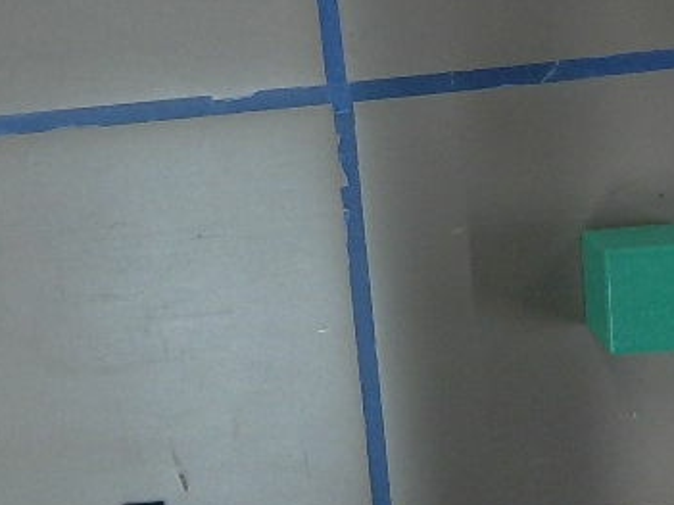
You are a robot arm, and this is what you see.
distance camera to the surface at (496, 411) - 463 mm
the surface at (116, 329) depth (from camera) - 462 mm
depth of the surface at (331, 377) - 463 mm
